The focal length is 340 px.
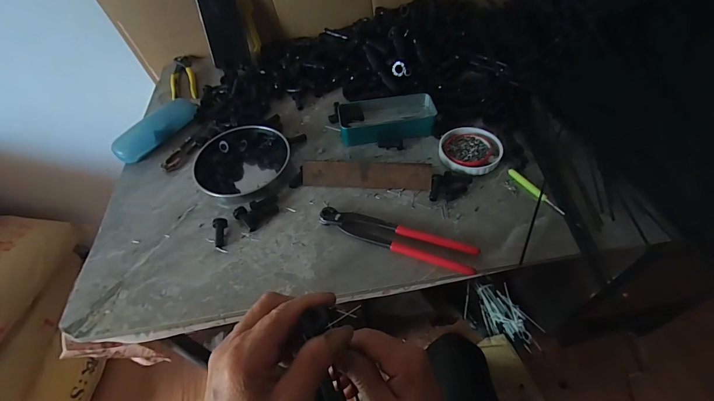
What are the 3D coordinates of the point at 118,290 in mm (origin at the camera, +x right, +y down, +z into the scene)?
(-289, 109, 414)

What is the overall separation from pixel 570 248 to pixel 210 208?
47.2 centimetres

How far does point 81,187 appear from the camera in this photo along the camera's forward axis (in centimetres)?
121.2

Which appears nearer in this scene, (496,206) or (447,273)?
(447,273)

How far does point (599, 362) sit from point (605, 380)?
0.05m

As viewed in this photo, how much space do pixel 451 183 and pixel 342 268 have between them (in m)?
0.19

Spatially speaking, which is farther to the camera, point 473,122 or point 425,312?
point 425,312

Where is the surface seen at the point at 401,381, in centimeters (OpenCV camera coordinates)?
(3.4, 13.6, 25.7)

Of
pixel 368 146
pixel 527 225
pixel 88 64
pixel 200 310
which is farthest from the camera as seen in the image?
pixel 88 64

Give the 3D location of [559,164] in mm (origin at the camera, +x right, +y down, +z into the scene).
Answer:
(271, -49, 458)

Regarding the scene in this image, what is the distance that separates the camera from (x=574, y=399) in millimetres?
993

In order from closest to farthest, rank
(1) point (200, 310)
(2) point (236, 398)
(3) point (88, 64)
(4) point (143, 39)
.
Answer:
(2) point (236, 398), (1) point (200, 310), (4) point (143, 39), (3) point (88, 64)

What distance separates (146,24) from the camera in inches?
28.93

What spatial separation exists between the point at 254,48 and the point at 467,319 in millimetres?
1000

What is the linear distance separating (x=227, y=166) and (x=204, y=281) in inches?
7.28

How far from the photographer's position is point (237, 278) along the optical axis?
413 millimetres

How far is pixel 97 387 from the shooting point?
105.9 cm

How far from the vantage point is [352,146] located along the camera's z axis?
551mm

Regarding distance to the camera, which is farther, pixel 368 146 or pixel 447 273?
pixel 368 146

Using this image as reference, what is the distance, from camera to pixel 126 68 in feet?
4.36

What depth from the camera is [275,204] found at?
1.551ft

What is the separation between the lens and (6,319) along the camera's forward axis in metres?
0.87

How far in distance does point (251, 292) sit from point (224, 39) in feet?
1.88
